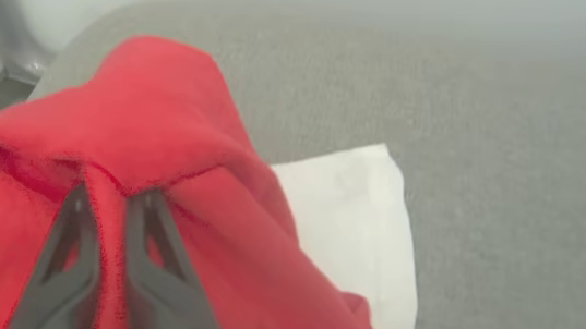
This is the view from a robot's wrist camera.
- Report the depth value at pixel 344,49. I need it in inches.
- 15 inches
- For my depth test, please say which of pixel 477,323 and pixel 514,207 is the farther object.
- pixel 514,207
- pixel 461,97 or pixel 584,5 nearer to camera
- pixel 461,97
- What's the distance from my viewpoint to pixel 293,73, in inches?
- 14 inches
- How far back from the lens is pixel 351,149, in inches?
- 12 inches
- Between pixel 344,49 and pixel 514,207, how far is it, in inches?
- 5 inches
